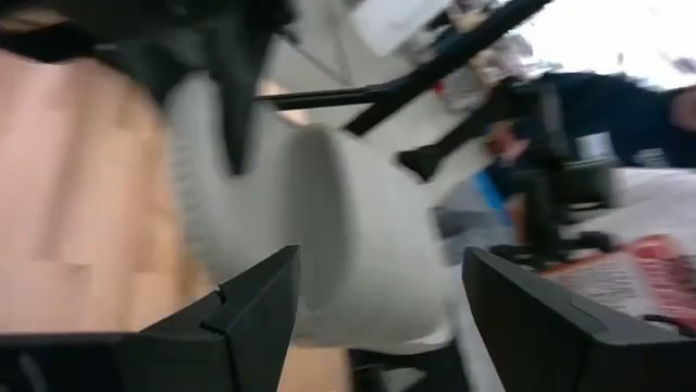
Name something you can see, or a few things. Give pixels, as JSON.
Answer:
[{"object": "slide", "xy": [325, 235]}]

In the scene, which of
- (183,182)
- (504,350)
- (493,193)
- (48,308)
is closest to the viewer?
(504,350)

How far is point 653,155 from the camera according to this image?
3.684 feet

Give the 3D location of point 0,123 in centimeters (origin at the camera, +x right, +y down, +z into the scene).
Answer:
(-33.8, -7.3, 33.6)

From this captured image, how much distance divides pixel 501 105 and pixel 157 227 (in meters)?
0.68

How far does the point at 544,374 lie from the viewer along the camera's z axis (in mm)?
69

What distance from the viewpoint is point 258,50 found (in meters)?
0.13

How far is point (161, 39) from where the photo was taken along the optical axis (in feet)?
0.40

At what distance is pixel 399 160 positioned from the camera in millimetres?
876

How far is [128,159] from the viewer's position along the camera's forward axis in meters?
0.42

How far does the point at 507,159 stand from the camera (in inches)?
52.76

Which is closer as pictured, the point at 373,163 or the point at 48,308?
the point at 373,163

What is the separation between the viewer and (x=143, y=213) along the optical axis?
405 millimetres

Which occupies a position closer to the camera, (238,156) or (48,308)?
(238,156)

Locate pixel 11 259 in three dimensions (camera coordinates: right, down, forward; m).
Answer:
(-0.288, 0.051, 0.296)

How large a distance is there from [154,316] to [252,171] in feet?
1.01

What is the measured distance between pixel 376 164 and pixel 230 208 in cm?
6.6
